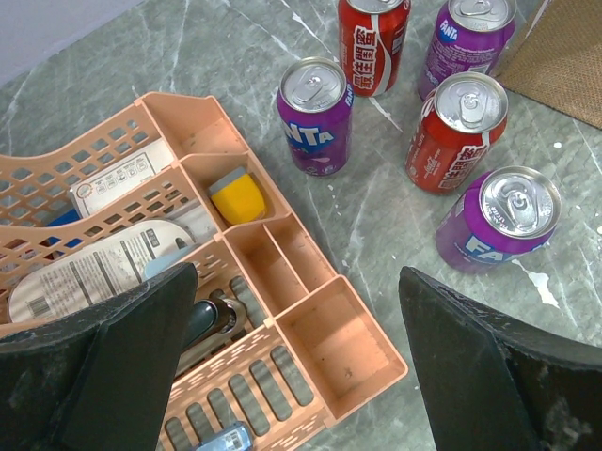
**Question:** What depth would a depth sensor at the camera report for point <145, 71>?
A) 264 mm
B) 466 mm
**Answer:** B

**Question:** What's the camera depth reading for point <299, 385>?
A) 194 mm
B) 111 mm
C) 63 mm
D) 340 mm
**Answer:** D

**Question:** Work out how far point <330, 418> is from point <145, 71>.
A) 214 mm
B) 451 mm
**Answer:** B

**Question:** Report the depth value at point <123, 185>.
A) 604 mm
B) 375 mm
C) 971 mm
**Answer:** B

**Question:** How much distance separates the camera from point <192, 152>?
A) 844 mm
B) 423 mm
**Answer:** B

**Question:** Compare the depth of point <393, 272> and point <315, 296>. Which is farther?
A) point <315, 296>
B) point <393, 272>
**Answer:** B

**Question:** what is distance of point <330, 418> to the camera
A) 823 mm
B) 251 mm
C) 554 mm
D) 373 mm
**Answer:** B

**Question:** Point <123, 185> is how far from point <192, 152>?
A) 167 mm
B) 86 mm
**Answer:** B

